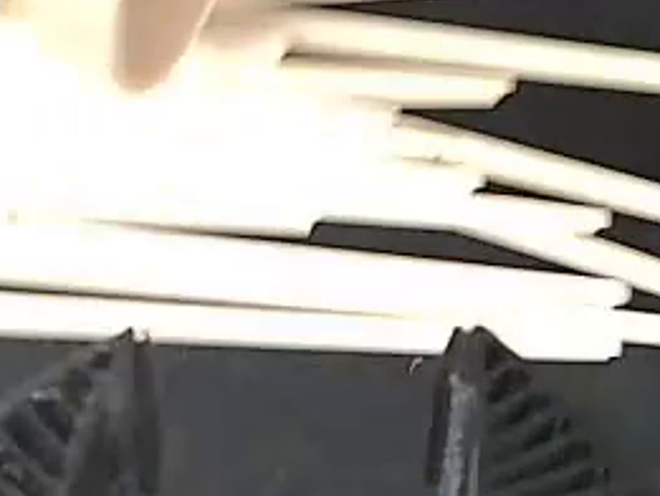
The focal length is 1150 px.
depth of the spot at 1,203
(A) 11.8 cm
(B) 24.0 cm
-> (B) 24.0 cm
Report the depth value at the spot at 203,335.
(A) 25.1 cm
(B) 44.2 cm
-> (A) 25.1 cm
the depth at the spot at 26,239?
(A) 24.2 cm
(B) 51.5 cm
-> (A) 24.2 cm
Distance from camera to the spot at 221,396: does it exceed 50 cm?
(A) No
(B) Yes
-> (A) No
Which of the two, the spot at 479,342 or the spot at 317,434, is further from the camera?
(A) the spot at 317,434
(B) the spot at 479,342
-> (A) the spot at 317,434
Range to the spot at 519,466?
(A) 11.1 cm
(B) 22.2 cm
-> (A) 11.1 cm
